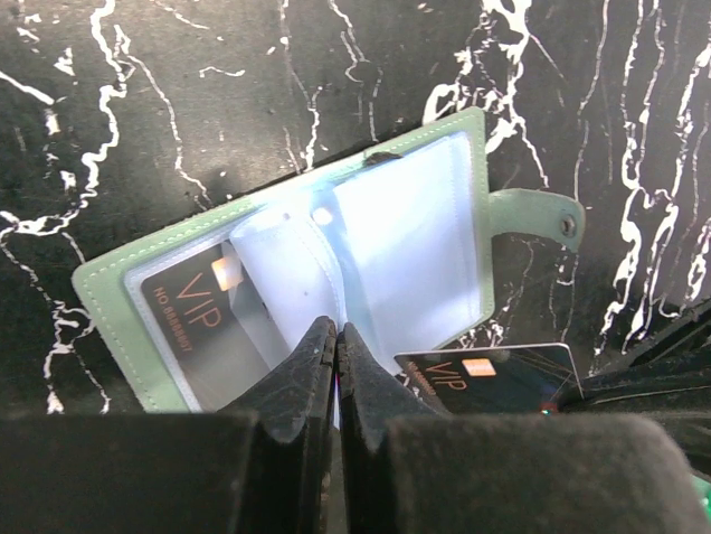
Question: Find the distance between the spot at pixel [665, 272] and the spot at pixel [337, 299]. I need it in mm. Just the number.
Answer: 289

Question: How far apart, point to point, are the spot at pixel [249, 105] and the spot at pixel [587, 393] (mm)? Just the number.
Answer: 141

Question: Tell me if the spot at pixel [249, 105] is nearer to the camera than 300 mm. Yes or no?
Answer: yes

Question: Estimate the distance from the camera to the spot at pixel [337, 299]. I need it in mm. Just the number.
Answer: 173

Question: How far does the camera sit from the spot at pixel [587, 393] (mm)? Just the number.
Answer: 158

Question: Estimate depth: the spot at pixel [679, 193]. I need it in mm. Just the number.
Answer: 319

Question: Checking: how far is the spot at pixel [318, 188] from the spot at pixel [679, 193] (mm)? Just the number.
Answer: 272

